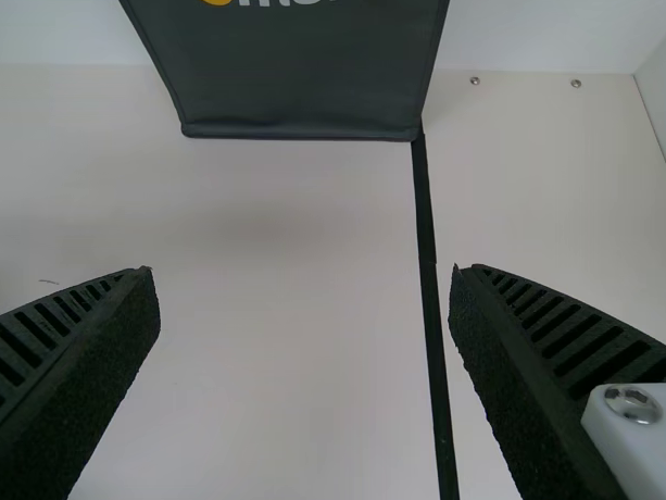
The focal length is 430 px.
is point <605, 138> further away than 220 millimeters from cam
Yes.
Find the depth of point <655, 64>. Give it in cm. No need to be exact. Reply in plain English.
The depth of point <655, 64> is 55 centimeters.
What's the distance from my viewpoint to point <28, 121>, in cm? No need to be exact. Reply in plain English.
The range from the camera to point <28, 121> is 55 centimeters.
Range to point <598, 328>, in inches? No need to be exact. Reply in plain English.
The estimated depth of point <598, 328> from the camera is 3 inches.
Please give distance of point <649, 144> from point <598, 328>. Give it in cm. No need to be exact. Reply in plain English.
The distance of point <649, 144> from point <598, 328> is about 60 centimeters.
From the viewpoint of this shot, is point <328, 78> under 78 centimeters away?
Yes.
